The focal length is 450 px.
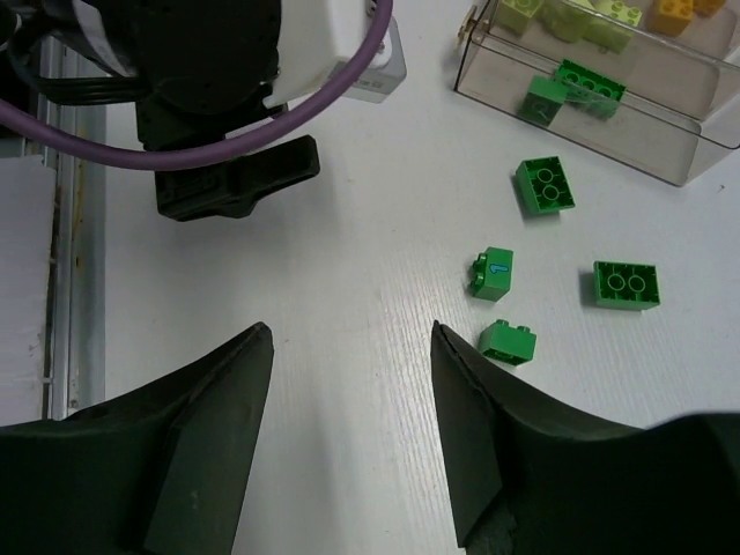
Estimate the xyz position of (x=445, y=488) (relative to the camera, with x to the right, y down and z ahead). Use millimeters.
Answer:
(53, 143, 316)

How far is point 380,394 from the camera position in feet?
1.09

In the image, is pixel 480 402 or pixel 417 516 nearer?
pixel 480 402

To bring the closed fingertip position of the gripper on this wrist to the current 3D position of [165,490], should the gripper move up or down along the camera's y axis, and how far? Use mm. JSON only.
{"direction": "down", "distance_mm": 17}

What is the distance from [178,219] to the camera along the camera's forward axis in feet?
0.89

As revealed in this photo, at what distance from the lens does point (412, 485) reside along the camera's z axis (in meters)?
0.32

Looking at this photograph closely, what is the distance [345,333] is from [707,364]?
284 mm

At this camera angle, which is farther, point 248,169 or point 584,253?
point 584,253

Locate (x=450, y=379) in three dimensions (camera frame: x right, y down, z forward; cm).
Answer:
(2.0, 2.4, 11.5)

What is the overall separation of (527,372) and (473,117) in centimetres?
23.2

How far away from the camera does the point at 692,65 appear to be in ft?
1.43

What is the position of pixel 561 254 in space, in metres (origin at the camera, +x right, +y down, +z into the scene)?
(0.158, -0.024, 0.374)

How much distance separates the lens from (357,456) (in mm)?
320

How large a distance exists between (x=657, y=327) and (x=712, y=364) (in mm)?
49

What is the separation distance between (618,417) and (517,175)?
0.21 meters

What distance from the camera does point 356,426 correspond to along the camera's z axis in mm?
326

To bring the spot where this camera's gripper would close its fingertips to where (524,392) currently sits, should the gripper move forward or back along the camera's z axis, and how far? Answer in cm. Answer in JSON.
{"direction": "back", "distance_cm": 5.9}

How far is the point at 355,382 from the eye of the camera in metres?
0.34

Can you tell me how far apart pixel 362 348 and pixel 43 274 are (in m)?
0.25

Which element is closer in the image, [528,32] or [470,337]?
[470,337]

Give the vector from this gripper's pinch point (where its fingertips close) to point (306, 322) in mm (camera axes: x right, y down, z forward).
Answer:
(-42, 12, 198)

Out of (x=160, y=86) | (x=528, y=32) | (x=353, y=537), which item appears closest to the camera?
(x=160, y=86)

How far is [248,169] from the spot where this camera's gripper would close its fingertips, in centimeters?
14.4

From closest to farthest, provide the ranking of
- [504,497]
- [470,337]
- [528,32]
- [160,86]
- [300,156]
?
[504,497] < [160,86] < [300,156] < [470,337] < [528,32]

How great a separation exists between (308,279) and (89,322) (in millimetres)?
176

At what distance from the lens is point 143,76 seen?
0.15 metres

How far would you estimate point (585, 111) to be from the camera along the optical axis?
1.233 feet
